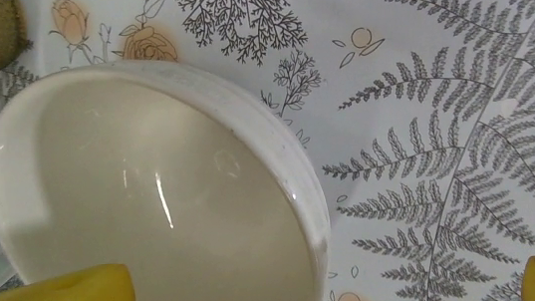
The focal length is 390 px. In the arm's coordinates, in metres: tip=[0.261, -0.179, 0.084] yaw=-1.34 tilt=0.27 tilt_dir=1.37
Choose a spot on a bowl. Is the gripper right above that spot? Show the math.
Bowl: pixel (150, 166)
Where the gripper would land: (365, 164)
Gap right in the image: about -0.098 m
Gap up in the image: about -0.008 m
Image right, in the arm's axes = (cos(yaw), sin(yaw)) = (cos(-1.34), sin(-1.34)) = (0.229, -0.973)
Image up, in the arm's axes = (-sin(yaw), cos(yaw)) = (0.973, 0.229)
Move = gap right * image right + gap up * image up = -0.098 * (0.229, -0.973) + (-0.008) * (0.973, 0.229) = (-0.030, 0.094) m
New position = tip + move = (0.261, -0.179) + (-0.030, 0.094) = (0.231, -0.085) m
Length of the move = sqrt((-0.030)^2 + 0.094^2) = 0.099 m
Lined up (within 0.02 m)? 0.099 >= 0.02, so no
